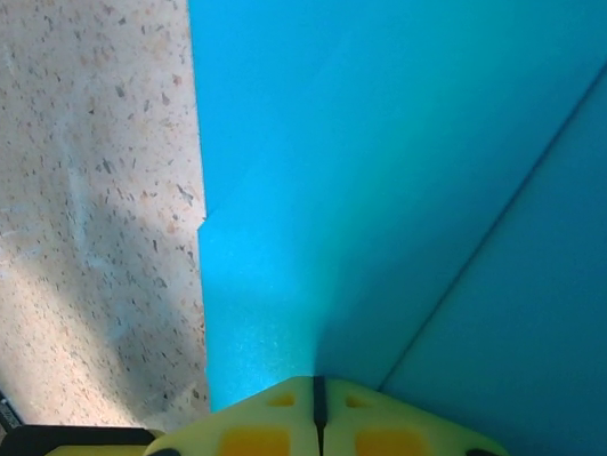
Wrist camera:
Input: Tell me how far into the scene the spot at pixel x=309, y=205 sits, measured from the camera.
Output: Approximately 7.9cm.
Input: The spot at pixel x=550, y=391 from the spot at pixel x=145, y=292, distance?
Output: Approximately 11.7cm.
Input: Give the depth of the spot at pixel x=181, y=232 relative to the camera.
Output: Approximately 11.6cm.
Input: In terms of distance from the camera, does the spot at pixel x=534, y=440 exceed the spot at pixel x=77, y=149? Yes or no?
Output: No.
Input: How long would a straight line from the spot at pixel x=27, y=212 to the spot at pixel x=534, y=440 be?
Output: Approximately 21.3cm.
